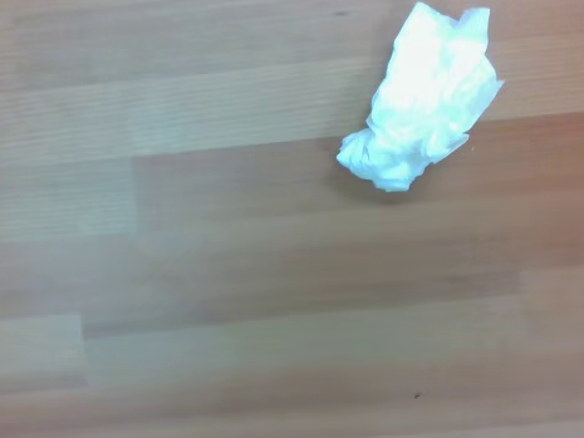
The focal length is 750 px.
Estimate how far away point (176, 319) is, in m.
0.420
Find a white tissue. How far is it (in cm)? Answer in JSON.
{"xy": [438, 85], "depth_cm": 38.6}
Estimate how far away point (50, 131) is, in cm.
41.7
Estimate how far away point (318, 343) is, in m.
0.420
